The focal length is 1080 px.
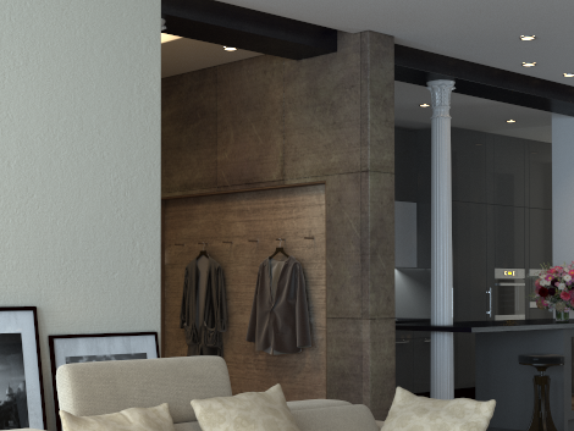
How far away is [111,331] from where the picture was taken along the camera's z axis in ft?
19.3

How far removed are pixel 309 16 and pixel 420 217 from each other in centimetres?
523

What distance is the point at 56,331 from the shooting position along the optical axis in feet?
18.5

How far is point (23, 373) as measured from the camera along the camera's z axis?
5.39 m

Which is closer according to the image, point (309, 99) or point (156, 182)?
point (156, 182)

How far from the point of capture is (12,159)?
551 cm

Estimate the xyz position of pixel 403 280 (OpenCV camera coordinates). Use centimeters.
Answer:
(130, 73, 1212)

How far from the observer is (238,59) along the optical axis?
839 cm

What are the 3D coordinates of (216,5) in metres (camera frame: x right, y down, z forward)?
(-0.45, -1.33, 6.91)

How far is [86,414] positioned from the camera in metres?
3.95

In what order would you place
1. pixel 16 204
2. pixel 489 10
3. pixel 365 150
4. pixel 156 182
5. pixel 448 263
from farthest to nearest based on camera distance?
pixel 448 263, pixel 365 150, pixel 489 10, pixel 156 182, pixel 16 204

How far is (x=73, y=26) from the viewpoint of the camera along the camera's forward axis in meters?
5.81

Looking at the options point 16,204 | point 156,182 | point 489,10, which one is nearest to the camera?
point 16,204

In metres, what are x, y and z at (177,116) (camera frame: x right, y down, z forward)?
(-0.90, -0.81, 8.94)

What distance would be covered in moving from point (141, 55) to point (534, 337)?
4.78 meters

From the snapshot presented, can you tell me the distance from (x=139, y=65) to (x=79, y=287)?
4.29ft

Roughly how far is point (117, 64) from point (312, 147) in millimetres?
2159

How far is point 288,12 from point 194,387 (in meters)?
3.36

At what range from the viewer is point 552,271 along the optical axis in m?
9.75

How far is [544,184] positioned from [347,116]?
6.10m

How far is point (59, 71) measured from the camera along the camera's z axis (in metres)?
5.73

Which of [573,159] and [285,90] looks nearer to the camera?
[285,90]

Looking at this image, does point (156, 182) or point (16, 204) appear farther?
point (156, 182)
